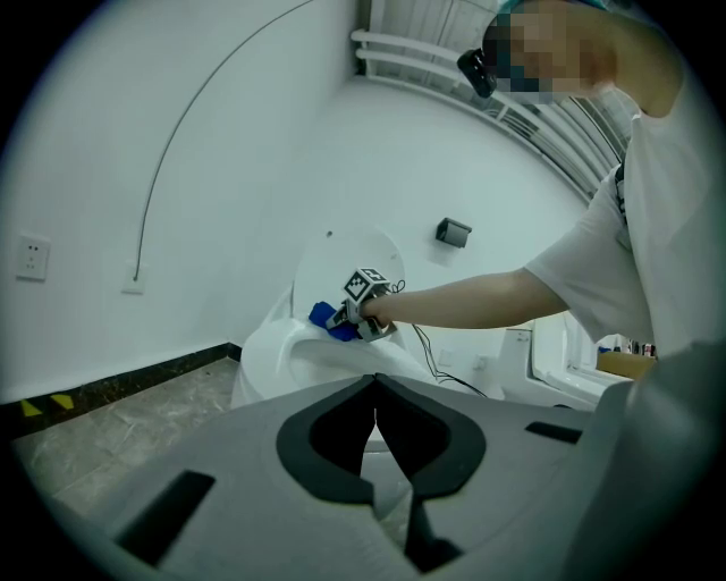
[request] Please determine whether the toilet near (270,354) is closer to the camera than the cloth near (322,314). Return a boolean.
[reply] True
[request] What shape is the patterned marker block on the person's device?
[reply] Roughly a cube
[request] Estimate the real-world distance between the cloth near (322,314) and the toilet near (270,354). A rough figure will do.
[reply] Approximately 227 millimetres.
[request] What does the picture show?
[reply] A person in a white shirt uses a hand-held gripper to hold a blue cloth against a toilet in a white-walled bathroom, seen past the dark jaws of another gripper.
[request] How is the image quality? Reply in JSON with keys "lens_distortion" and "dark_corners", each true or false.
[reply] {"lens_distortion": true, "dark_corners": true}
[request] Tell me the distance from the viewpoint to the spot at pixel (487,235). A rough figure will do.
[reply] Approximately 962 millimetres.
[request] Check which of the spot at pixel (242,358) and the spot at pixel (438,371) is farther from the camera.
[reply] The spot at pixel (438,371).
